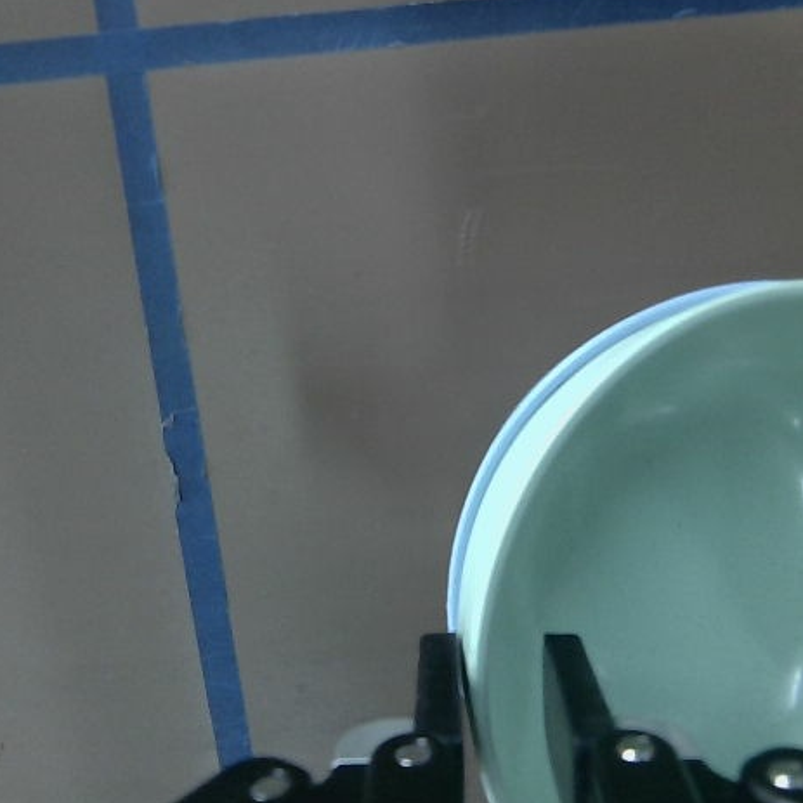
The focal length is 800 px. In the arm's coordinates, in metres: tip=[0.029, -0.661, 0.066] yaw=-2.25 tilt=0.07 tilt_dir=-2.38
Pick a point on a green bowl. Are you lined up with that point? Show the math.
Green bowl: pixel (743, 505)
Where the gripper would land: (500, 685)
Error right in the image ≈ 0.071 m
Error up in the image ≈ 0.022 m
Image right, in the arm's axes = (cos(yaw), sin(yaw)) = (cos(-2.25), sin(-2.25)) = (-0.628, -0.778)
Image up, in the arm's axes = (-sin(yaw), cos(yaw)) = (0.778, -0.628)
Move = error right * image right + error up * image up = 0.071 * (-0.628, -0.778) + 0.022 * (0.778, -0.628) = (-0.027, -0.069) m
Target = tip + move = (0.029, -0.661) + (-0.027, -0.069) = (0.002, -0.730) m
Length of the move = sqrt((-0.027)^2 + (-0.069)^2) = 0.074 m
Lined up (within 0.02 m)? 0.074 >= 0.02, so no
